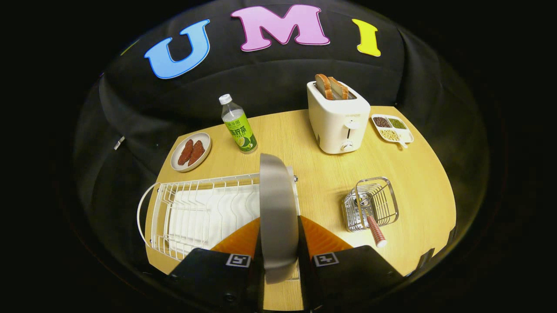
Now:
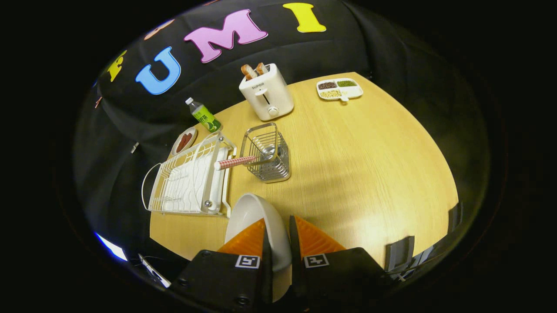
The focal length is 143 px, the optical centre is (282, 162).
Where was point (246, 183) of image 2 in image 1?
hidden
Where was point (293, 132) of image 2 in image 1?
[365, 175]
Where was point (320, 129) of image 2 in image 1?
[390, 177]
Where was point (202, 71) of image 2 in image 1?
[236, 60]
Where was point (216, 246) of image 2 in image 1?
[287, 300]
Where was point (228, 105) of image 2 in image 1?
[256, 114]
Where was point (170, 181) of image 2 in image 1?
[176, 209]
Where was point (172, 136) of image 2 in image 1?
[167, 136]
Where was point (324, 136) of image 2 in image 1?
[395, 186]
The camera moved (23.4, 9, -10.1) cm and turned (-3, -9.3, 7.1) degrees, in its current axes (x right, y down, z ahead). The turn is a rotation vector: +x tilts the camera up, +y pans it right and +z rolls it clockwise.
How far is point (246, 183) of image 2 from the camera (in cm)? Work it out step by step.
In image 1: hidden, so can't triangulate
Estimated depth ≈ 33.4 cm
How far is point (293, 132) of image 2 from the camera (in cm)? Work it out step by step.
In image 1: (365, 175)
Lens distortion: too large to triangulate
Estimated depth ≈ 37.6 cm
